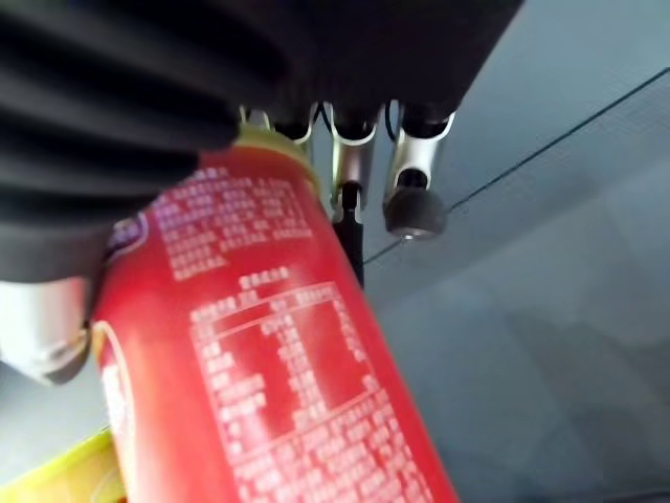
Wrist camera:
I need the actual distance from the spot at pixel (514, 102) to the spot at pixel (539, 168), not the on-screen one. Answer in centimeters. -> Roughly 4 cm in a straight line.
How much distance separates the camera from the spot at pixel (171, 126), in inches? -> Roughly 2 in from the viewpoint.
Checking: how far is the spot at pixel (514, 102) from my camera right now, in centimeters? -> 20 cm, roughly.
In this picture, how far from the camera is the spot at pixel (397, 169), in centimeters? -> Looks like 12 cm.
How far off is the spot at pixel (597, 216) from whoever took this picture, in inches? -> About 7 in from the camera.
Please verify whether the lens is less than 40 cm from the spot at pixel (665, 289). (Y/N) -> Y.
